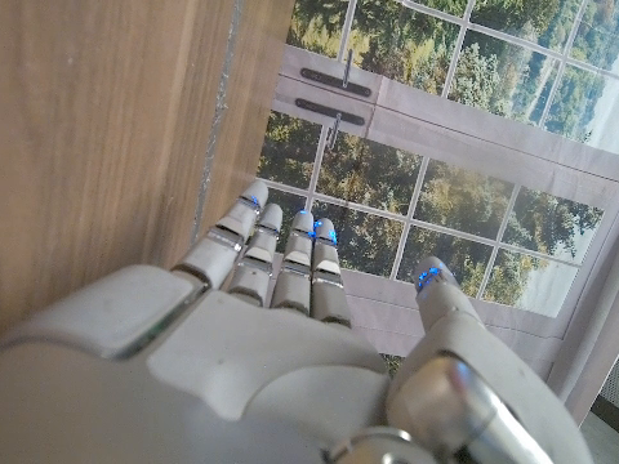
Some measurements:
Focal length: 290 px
<question>Need depth of the surface at (596, 59) from the camera.</question>
<answer>About 48.9 centimeters.</answer>
<question>Depth reading at the surface at (334, 174)?</question>
<answer>52.9 centimeters.</answer>
<question>Which is closer: the surface at (592, 273), the surface at (36, 257)?</question>
<answer>The surface at (36, 257) is closer to the camera.</answer>
<question>From where this photo was taken, how far away is the surface at (430, 177)?</question>
<answer>It's about 53.3 centimeters away.</answer>
<question>Report the depth value at the surface at (584, 306).</question>
<answer>Depth: 58.1 centimeters.</answer>
